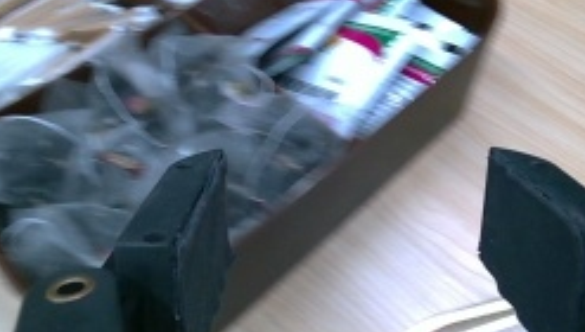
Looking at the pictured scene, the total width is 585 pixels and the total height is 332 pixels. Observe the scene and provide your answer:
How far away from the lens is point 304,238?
22.1 cm

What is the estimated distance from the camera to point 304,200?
0.638ft

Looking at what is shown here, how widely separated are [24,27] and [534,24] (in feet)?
1.019

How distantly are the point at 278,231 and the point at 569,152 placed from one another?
176 mm

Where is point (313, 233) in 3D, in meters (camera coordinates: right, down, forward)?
(0.010, 0.029, 0.227)

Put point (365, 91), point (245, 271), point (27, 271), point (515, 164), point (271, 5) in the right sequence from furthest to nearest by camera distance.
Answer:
point (271, 5), point (365, 91), point (245, 271), point (27, 271), point (515, 164)

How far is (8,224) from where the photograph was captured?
197 millimetres

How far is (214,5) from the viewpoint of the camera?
0.910 ft

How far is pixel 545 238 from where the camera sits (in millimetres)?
79

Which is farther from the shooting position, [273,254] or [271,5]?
[271,5]

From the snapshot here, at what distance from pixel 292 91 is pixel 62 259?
0.128 meters

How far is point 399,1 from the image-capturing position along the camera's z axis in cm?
27.6

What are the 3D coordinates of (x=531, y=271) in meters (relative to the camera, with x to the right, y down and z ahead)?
(0.040, 0.017, 0.084)

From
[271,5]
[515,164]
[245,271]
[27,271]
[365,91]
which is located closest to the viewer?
[515,164]

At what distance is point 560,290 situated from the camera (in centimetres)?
7.6

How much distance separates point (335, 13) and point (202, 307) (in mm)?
210

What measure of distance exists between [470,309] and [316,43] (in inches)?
5.61

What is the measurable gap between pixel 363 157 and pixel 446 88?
0.198 ft

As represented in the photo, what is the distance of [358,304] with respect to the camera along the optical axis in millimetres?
228

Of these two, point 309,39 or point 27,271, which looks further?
point 309,39

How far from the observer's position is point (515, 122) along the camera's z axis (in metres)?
0.285

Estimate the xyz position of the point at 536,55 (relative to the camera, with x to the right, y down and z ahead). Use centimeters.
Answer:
(15.4, -6.9, 31.5)

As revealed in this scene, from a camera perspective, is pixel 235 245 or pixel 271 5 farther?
pixel 271 5
